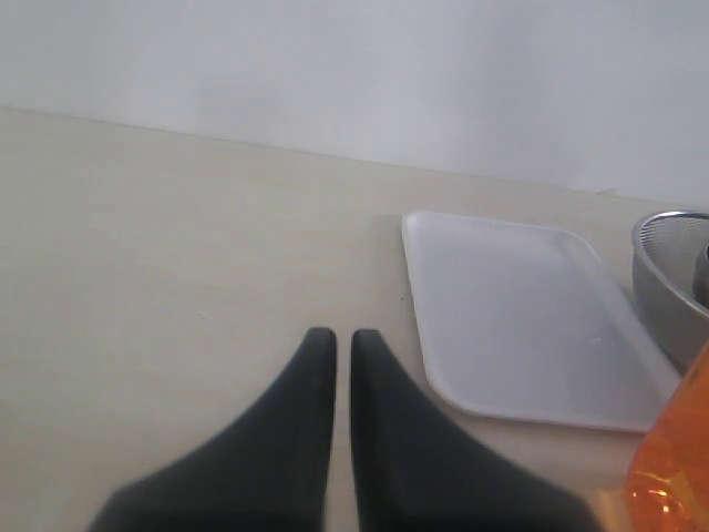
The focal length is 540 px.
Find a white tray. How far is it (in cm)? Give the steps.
Position in the image: (530, 331)
Opposite edges: (414, 309), (648, 336)
Size in the image = √((648 - 414)² + (336 - 309)²) = 236 px
Real size ≈ 19.2 cm
Depth = focal length · real size / size in the image = 540 · 19.2 / 236 = 43.9 cm
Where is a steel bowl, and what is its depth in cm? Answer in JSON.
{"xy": [670, 238], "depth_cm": 47.9}
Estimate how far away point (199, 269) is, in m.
0.438
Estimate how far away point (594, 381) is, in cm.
39.2
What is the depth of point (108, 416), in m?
0.312
